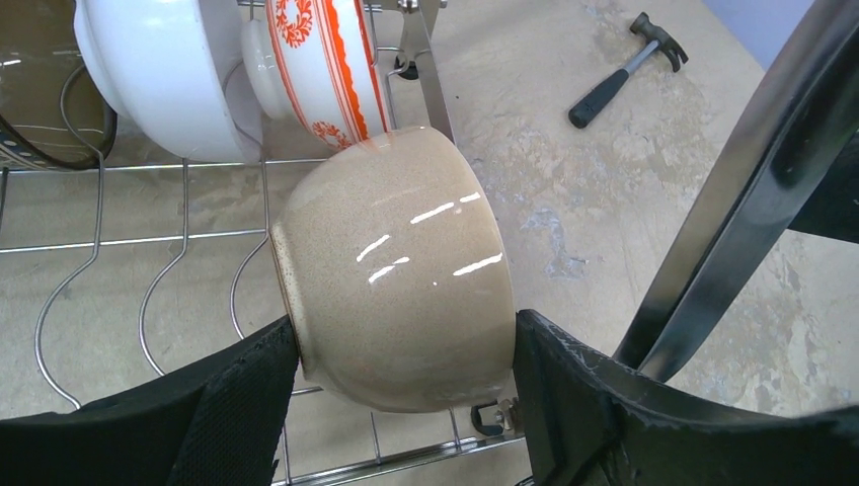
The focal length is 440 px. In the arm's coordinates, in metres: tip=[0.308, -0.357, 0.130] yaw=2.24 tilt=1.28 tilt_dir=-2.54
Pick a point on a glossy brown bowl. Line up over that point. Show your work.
Glossy brown bowl: at (390, 273)
Going straight down, the gripper lands at: (413, 320)
Error right in the image ≈ -0.012 m
Error up in the image ≈ 0.006 m
Image right, in the arm's axes = (cos(yaw), sin(yaw)) = (cos(2.24), sin(2.24)) = (-0.620, 0.784)
Image up, in the arm's axes = (-sin(yaw), cos(yaw)) = (-0.784, -0.620)
Move = error right × image right + error up × image up = -0.012 × (-0.620, 0.784) + 0.006 × (-0.784, -0.620) = (0.003, -0.013) m
Goal = tip + move = (0.308, -0.357) + (0.003, -0.013) = (0.311, -0.370) m
Length of the move = √(0.003² + (-0.013)²) = 0.013 m
Lined up before the move (within 0.02 m)? 0.013 < 0.02, so yes
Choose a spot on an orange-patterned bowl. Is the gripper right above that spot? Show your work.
Orange-patterned bowl: at (319, 61)
Going straight down, the gripper lands at: (413, 320)
Error right in the image ≈ -0.044 m
Error up in the image ≈ 0.106 m
Image right, in the arm's axes = (cos(yaw), sin(yaw)) = (cos(2.24), sin(2.24)) = (-0.620, 0.784)
Image up, in the arm's axes = (-sin(yaw), cos(yaw)) = (-0.784, -0.620)
Move = error right × image right + error up × image up = -0.044 × (-0.620, 0.784) + 0.106 × (-0.784, -0.620) = (-0.056, -0.100) m
Goal = tip + move = (0.308, -0.357) + (-0.056, -0.100) = (0.252, -0.457) m
Length of the move = √((-0.056)² + (-0.100)²) = 0.115 m
Lined up (within 0.02 m)? 0.115 ≥ 0.02, so no
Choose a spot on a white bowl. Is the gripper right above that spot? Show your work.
White bowl: at (162, 71)
Going straight down, the gripper lands at: (413, 320)
Error right in the image ≈ -0.099 m
Error up in the image ≈ 0.089 m
Image right, in the arm's axes = (cos(yaw), sin(yaw)) = (cos(2.24), sin(2.24)) = (-0.620, 0.784)
Image up, in the arm's axes = (-sin(yaw), cos(yaw)) = (-0.784, -0.620)
Move = error right × image right + error up × image up = -0.099 × (-0.620, 0.784) + 0.089 × (-0.784, -0.620) = (-0.008, -0.133) m
Goal = tip + move = (0.308, -0.357) + (-0.008, -0.133) = (0.300, -0.490) m
Length of the move = √((-0.008)² + (-0.133)²) = 0.133 m
Lined up (within 0.02 m)? 0.133 ≥ 0.02, so no
